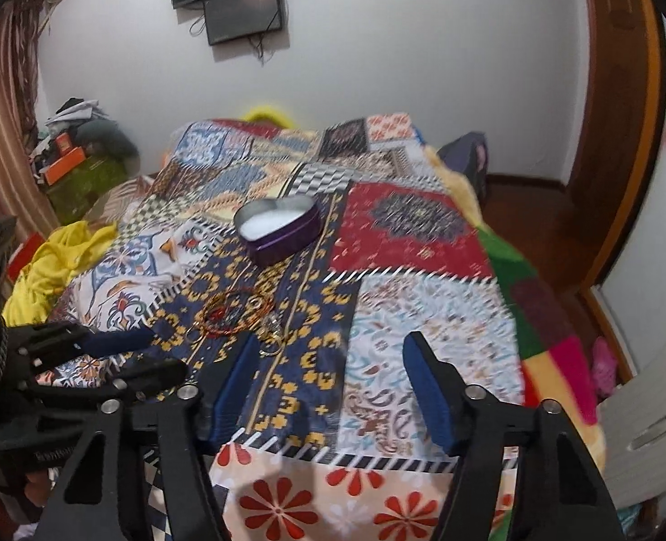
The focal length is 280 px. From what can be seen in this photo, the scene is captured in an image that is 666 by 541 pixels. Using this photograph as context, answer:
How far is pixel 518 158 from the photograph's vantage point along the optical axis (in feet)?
4.815

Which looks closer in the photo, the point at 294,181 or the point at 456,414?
the point at 456,414

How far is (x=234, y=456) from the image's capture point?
0.424ft

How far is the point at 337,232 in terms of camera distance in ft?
1.023

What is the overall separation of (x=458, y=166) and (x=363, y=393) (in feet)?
4.602

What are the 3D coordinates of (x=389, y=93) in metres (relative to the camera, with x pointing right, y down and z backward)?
(0.306, -0.949, -1.262)

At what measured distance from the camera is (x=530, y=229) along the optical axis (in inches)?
49.92

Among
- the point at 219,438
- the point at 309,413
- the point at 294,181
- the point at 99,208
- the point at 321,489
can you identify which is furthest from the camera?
the point at 99,208

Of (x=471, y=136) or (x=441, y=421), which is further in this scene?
(x=471, y=136)

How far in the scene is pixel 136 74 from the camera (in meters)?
1.038

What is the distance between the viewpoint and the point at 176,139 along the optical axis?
0.674 m

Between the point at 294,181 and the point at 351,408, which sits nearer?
the point at 351,408

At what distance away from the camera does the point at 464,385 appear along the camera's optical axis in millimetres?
77

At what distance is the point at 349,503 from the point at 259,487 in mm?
50

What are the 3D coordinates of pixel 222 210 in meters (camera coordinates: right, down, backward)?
(-0.160, -0.087, -0.378)

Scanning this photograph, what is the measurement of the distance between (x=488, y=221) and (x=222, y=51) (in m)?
1.704

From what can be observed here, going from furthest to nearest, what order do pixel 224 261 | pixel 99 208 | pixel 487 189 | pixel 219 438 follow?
pixel 487 189 > pixel 99 208 > pixel 224 261 > pixel 219 438

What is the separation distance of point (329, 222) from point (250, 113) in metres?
1.367

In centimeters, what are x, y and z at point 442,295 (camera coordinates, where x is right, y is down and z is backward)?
(8.7, 2.0, -21.1)

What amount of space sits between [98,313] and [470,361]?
33.8 centimetres

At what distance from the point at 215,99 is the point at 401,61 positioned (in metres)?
1.032

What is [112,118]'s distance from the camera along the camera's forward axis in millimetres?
1196

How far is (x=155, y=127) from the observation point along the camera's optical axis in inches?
51.49
